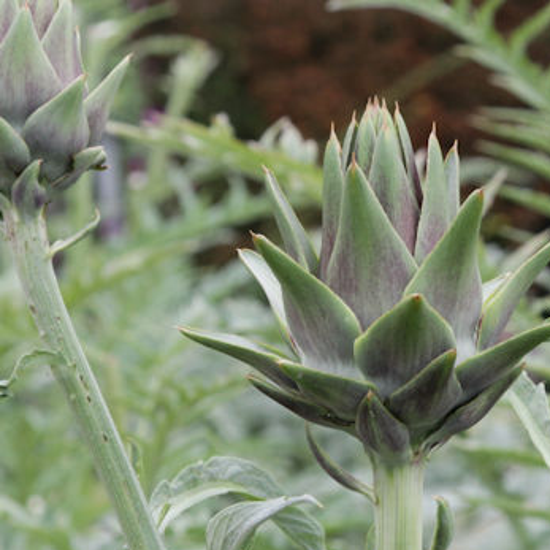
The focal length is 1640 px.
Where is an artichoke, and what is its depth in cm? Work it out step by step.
Position in the image: (389, 298)
Endpoints: (373, 102), (398, 460)
Size in the image = √((398 − 373)² + (460 − 102)²) = 359 px
Real size ≈ 10.0 cm
Distance from the camera = focal length × real size ÷ size in the image = 1640 × 10.0 ÷ 359 = 45.7 cm
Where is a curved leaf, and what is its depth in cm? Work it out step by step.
Position in the image: (401, 344)
Endpoints: (365, 376), (438, 314)
Size in the image = √((438 − 365)² + (376 − 314)²) = 96 px
Real size ≈ 2.6 cm
Distance from the camera = focal length × real size ÷ size in the image = 1640 × 2.6 ÷ 96 = 44.4 cm
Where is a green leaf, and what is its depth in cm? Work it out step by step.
Position in the image: (368, 254)
Endpoints: (355, 165), (374, 319)
Size in the image = √((374 − 355)² + (319 − 165)²) = 155 px
Real size ≈ 4.3 cm
Distance from the camera = focal length × real size ÷ size in the image = 1640 × 4.3 ÷ 155 = 45.5 cm
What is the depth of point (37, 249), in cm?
50.3
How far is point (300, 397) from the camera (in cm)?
47.2
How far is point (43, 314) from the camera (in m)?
0.494
